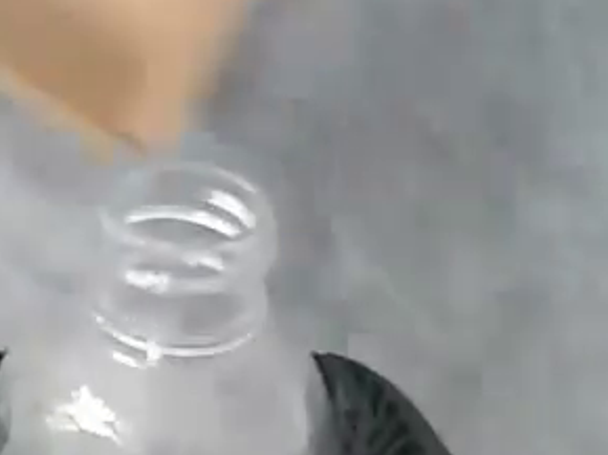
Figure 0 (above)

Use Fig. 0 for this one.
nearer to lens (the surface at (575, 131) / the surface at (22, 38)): surface at (22, 38)
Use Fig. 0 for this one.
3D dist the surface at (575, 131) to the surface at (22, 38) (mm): 149
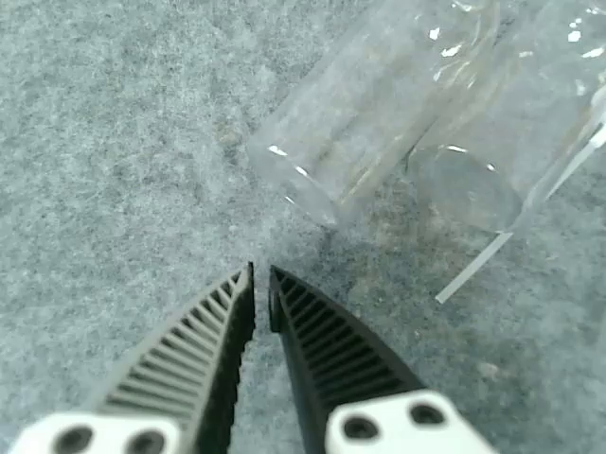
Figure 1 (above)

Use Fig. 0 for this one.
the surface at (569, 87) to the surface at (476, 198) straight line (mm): 39
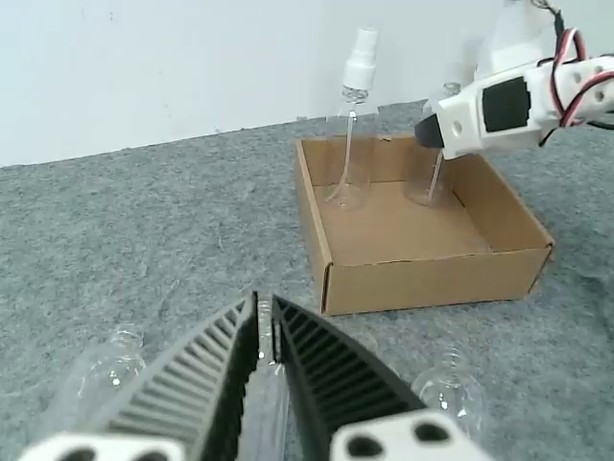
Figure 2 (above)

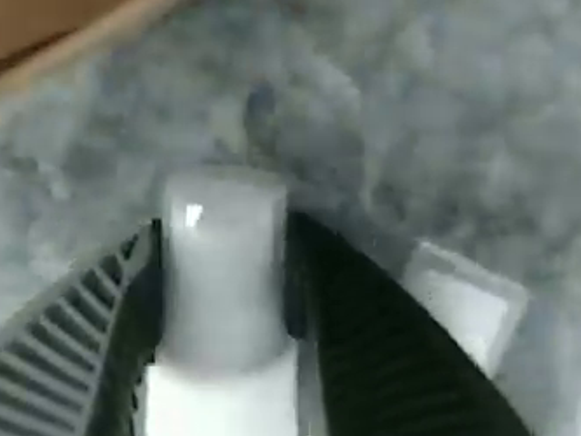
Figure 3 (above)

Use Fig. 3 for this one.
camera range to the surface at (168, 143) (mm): 128
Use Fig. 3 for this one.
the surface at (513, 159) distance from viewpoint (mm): 126
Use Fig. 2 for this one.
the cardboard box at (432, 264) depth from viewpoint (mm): 315
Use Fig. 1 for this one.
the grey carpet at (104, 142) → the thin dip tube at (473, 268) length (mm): 140
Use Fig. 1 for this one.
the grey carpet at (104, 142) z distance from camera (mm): 160
